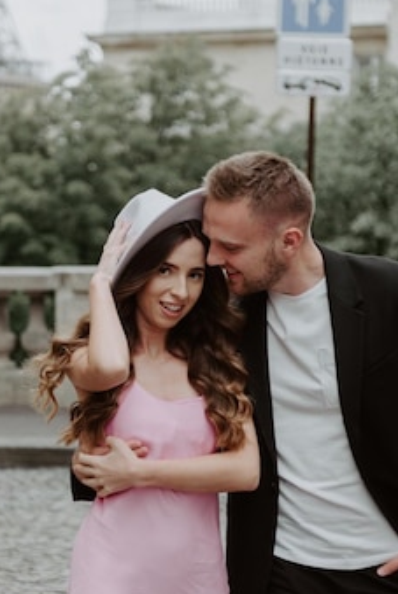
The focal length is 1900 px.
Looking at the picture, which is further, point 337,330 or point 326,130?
point 326,130

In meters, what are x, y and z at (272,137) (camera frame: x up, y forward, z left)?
(2.79, 33.29, -1.29)

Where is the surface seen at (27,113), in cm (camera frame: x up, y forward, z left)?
(311, 3214, 291)

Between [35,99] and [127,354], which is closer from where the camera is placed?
[127,354]

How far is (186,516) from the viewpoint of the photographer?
3.69 metres

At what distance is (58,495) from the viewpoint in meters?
10.1

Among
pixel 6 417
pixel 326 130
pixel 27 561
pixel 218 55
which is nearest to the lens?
pixel 27 561

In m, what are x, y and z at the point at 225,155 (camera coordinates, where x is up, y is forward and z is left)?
(2.39, 32.04, -0.44)

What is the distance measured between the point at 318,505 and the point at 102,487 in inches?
16.7

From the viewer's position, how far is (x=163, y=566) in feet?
12.0

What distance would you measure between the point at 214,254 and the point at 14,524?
18.6 ft

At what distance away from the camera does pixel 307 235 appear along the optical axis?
3677 mm

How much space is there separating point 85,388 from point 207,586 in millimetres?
452

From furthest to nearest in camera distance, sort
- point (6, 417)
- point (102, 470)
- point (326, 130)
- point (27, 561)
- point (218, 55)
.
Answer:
point (218, 55), point (326, 130), point (6, 417), point (27, 561), point (102, 470)

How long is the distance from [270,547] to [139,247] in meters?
0.64

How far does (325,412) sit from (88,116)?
1114 inches

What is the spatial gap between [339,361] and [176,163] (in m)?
28.7

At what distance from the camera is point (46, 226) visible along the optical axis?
101 ft

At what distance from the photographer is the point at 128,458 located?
362 centimetres

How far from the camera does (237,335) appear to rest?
375 centimetres

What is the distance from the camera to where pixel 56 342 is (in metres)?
3.85

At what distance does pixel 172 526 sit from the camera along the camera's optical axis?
368 centimetres
